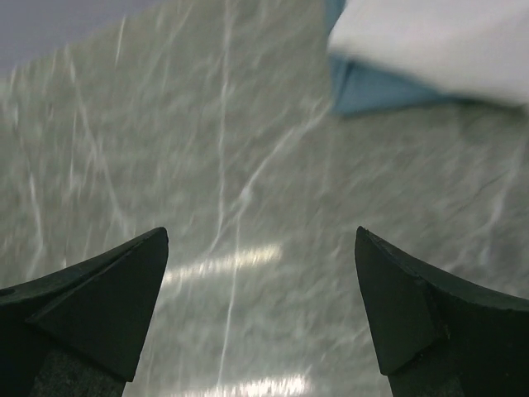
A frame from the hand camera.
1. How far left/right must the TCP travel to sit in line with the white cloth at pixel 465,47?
Right by 6.2 in.
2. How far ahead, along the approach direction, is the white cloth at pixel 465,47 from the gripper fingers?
About 6.7 in.
